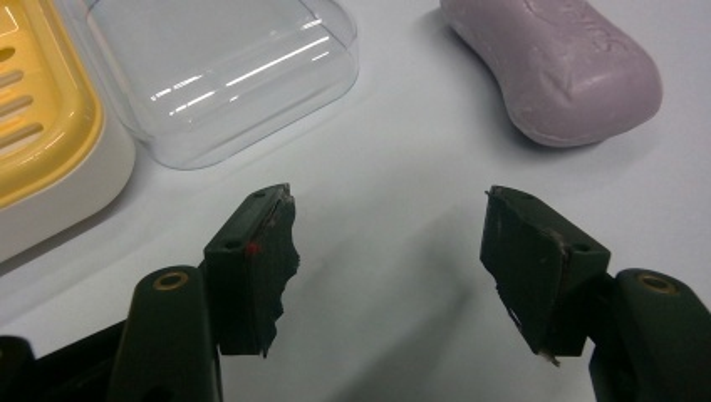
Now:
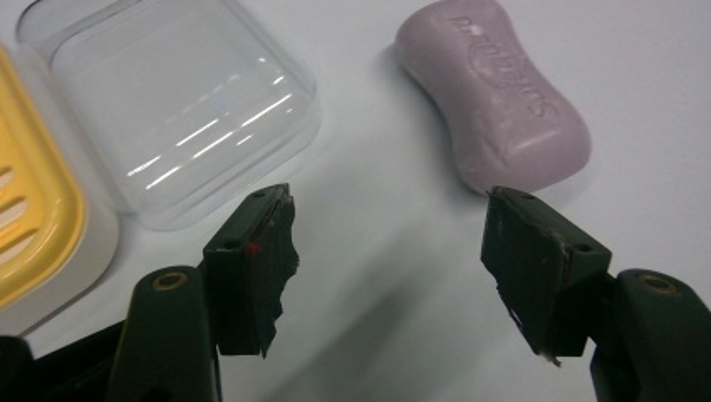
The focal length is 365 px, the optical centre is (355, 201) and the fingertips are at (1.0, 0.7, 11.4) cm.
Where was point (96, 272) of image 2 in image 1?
[104, 196]
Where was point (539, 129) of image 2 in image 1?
[606, 63]
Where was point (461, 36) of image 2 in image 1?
out of view
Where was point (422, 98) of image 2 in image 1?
[466, 56]
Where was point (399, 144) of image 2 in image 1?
[442, 98]
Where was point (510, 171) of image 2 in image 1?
[575, 107]
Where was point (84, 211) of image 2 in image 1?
[101, 121]
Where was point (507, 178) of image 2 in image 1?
[572, 114]
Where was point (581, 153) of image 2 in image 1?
[654, 91]
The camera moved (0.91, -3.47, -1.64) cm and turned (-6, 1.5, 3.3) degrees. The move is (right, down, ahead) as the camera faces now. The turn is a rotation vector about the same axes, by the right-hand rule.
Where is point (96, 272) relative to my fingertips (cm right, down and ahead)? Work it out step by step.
Match in image 1: (104, 196)
Lens distortion: small
Corrected for the turn = (104, 196) rotated by (6, -1.5, -3.3) degrees = (87, 172)
Shift in y = 172 − 272 = -100 px
Pixels from centre = 172 − 201 = -29 px
Depth = (focal length × move down − pixels from centre × move ahead) ÷ shift = (365 × (-3.47) − (-29) × (-1.64)) ÷ (-100) = (-1266.55 − 47.56) ÷ (-100) = -1314.11 ÷ (-100) = 13.1 cm
Right of the camera = (x − centre x) × depth ÷ focal length = (96 − 355) × 13.1 ÷ 365 = -9.3 cm
Down from the camera = (y − centre y) × depth ÷ focal length = (272 − 201) × 13.1 ÷ 365 = 2.5 cm
Offset = (right, down, depth) − fingertips = (-9.3, 2.5, 13.1) − (1.0, 0.7, 11.4) = (-10.3, 1.8, 1.7) cm
Between the fingers? no
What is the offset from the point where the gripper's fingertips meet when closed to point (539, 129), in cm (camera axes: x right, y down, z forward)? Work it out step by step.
Match in image 1: (606, 63)
Lens distortion: small
Corrected for the turn = (606, 63) rotated by (6, -1.5, -3.3) degrees = (594, 6)
Shift in y = 6 − 129 = -123 px
Pixels from centre = 6 − 201 = -195 px
Depth = (focal length × move down − pixels from centre × move ahead) ÷ shift = (365 × (-3.47) − (-195) × (-1.64)) ÷ (-123) = (-1266.55 − 319.8) ÷ (-123) = -1586.35 ÷ (-123) = 12.9 cm
Right of the camera = (x − centre x) × depth ÷ focal length = (539 − 355) × 12.9 ÷ 365 = 6.5 cm
Down from the camera = (y − centre y) × depth ÷ focal length = (129 − 201) × 12.9 ÷ 365 = -2.5 cm
Offset = (right, down, depth) − fingertips = (6.5, -2.5, 12.9) − (1.0, 0.7, 11.4) = (5.5, -3.2, 1.5) cm
Between the fingers? no
